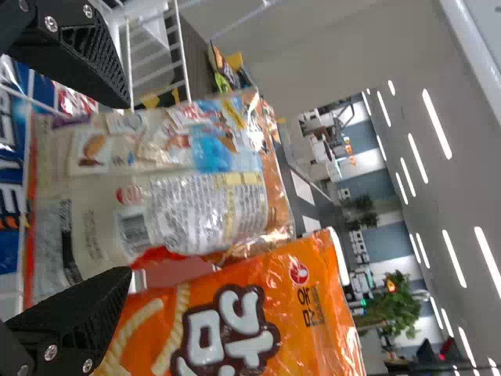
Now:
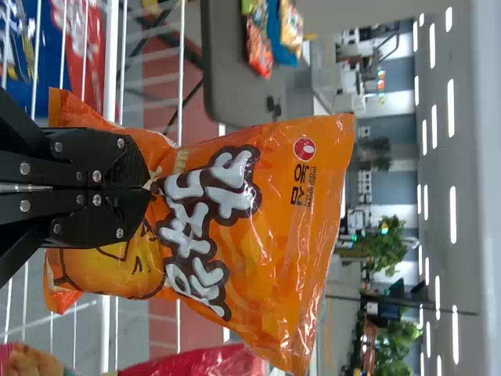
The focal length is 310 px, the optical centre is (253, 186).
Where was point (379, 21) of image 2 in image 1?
[338, 98]
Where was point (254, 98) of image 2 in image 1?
hidden
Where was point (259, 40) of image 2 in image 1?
hidden
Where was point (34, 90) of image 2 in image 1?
hidden
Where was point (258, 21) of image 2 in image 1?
hidden
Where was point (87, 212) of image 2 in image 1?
moved
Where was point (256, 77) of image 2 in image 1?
hidden
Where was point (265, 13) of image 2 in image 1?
hidden
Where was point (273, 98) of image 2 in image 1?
hidden
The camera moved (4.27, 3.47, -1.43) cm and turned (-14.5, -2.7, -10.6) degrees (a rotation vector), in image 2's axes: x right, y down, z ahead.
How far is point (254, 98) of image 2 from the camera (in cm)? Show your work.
Same point in image 1: hidden, so can't triangulate
Estimated depth ≈ 117.6 cm
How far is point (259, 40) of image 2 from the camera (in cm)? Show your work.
Same point in image 1: hidden, so can't triangulate
Estimated depth ≈ 112.6 cm
